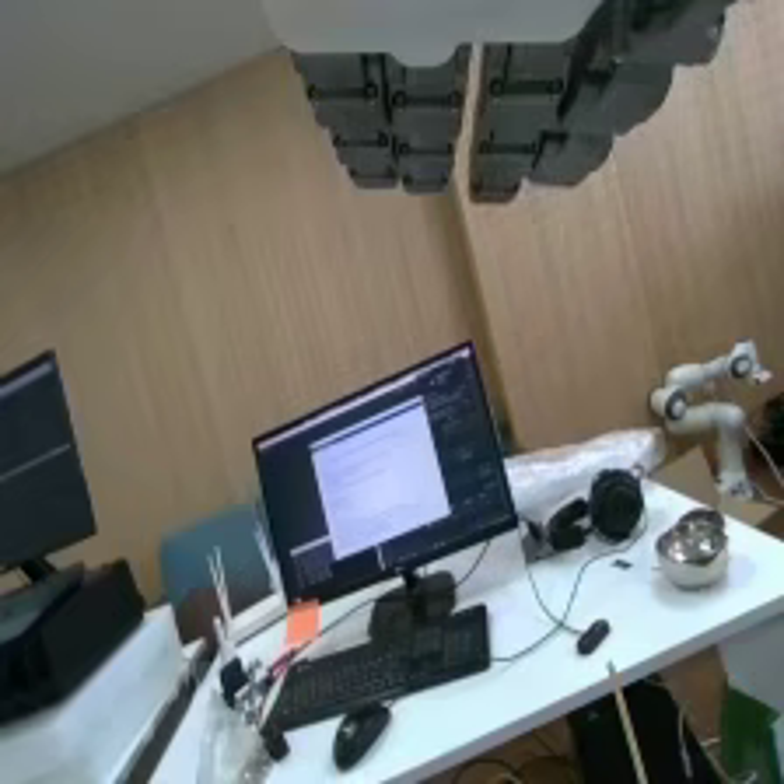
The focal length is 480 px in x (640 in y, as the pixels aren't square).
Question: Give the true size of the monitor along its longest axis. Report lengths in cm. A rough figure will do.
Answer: 54 centimeters

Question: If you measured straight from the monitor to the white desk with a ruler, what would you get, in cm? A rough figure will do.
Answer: 45 centimeters

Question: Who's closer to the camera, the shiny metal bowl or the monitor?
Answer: The shiny metal bowl

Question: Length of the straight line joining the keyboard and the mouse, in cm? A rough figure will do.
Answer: 15 centimeters

